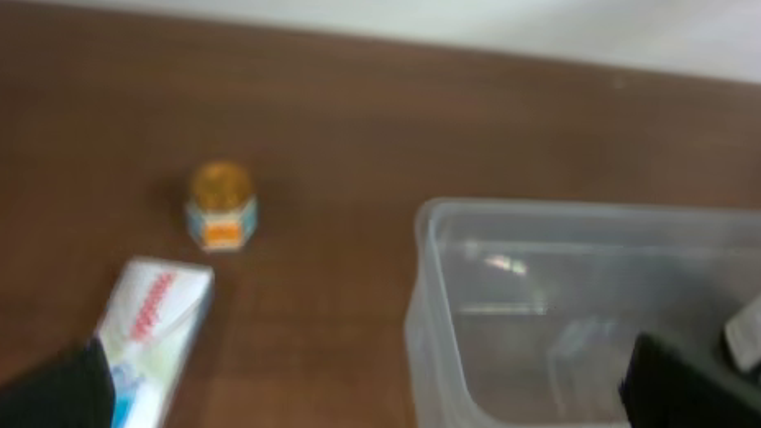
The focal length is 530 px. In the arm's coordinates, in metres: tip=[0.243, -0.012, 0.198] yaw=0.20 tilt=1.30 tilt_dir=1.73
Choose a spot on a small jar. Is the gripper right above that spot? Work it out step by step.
Small jar: pixel (220, 205)
Going straight down, the gripper lands: below the picture
Offset right in the picture ≈ -0.073 m
Offset up in the picture ≈ 0.192 m
Picture right, in the arm's axes = (cos(yaw), sin(yaw)) = (cos(0.20), sin(0.20)) = (0.980, 0.199)
Picture up, in the arm's axes = (-sin(yaw), cos(yaw)) = (-0.199, 0.980)
Move = offset right × picture right + offset up × picture up = -0.073 × (0.980, 0.199) + 0.192 × (-0.199, 0.980) = (-0.110, 0.174) m
New position = tip + move = (0.243, -0.012) + (-0.110, 0.174) = (0.133, 0.162) m
Distance to move = √((-0.110)² + 0.174²) = 0.206 m
Lined up (within 0.02 m)? 0.206 ≥ 0.02, so no
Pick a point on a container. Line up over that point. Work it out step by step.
Container: pixel (553, 277)
Going straight down, the gripper lands: below the picture
Offset right in the picture ≈ 0.145 m
Offset up in the picture ≈ 0.165 m
Picture right, in the arm's axes = (cos(yaw), sin(yaw)) = (cos(0.20), sin(0.20)) = (0.980, 0.199)
Picture up, in the arm's axes = (-sin(yaw), cos(yaw)) = (-0.199, 0.980)
Move = offset right × picture right + offset up × picture up = 0.145 × (0.980, 0.199) + 0.165 × (-0.199, 0.980) = (0.109, 0.191) m
New position = tip + move = (0.243, -0.012) + (0.109, 0.191) = (0.352, 0.179) m
Distance to move = √(0.109² + 0.191²) = 0.220 m
Lined up before the move (within 0.02 m)? 0.220 ≥ 0.02, so no
